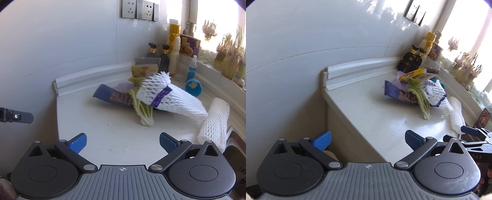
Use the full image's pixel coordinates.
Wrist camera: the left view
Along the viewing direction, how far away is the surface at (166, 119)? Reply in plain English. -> The distance from the camera to the surface at (166, 119) is 302 millimetres.
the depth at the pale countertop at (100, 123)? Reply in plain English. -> The camera is separated from the pale countertop at (100, 123) by 283 millimetres.
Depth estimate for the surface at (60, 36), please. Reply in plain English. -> The distance from the camera to the surface at (60, 36) is 270 millimetres.
